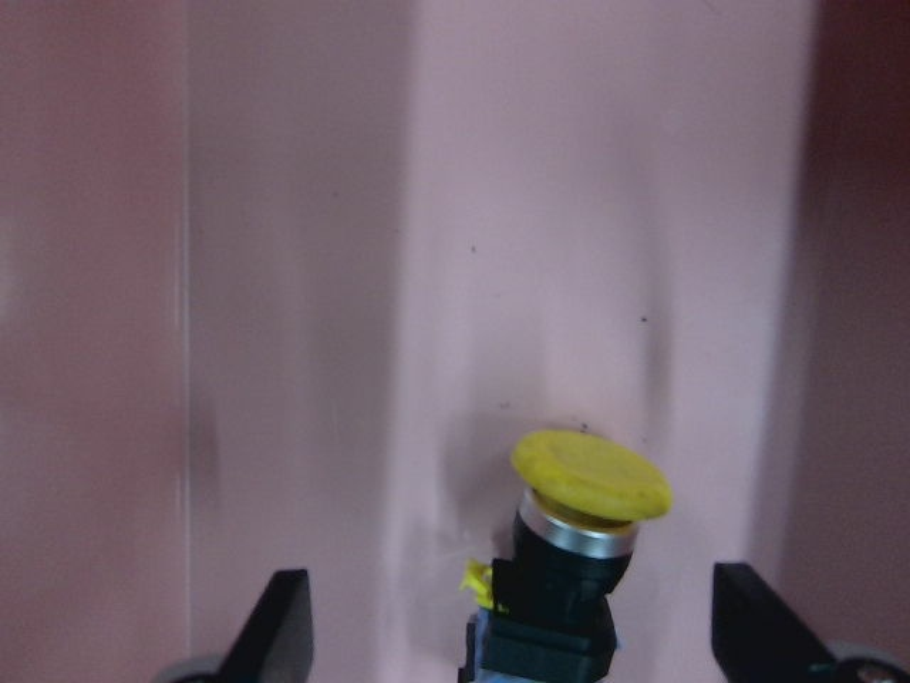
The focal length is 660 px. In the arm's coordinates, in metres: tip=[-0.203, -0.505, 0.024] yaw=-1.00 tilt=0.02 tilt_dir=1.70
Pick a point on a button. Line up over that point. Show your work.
Button: at (577, 555)
Where the gripper would land: (506, 574)
Gap right in the image ≈ 0.016 m
Gap up in the image ≈ 0.010 m
Image right, in the arm's axes = (cos(yaw), sin(yaw)) = (cos(-1.00), sin(-1.00)) = (0.540, -0.841)
Image up, in the arm's axes = (-sin(yaw), cos(yaw)) = (0.841, 0.540)
Move = gap right × image right + gap up × image up = 0.016 × (0.540, -0.841) + 0.010 × (0.841, 0.540) = (0.017, -0.008) m
Goal = tip + move = (-0.203, -0.505) + (0.017, -0.008) = (-0.186, -0.513) m
Distance to move = √(0.017² + (-0.008)²) = 0.019 m
Lined up already (within 0.02 m)? 0.019 < 0.02, so yes
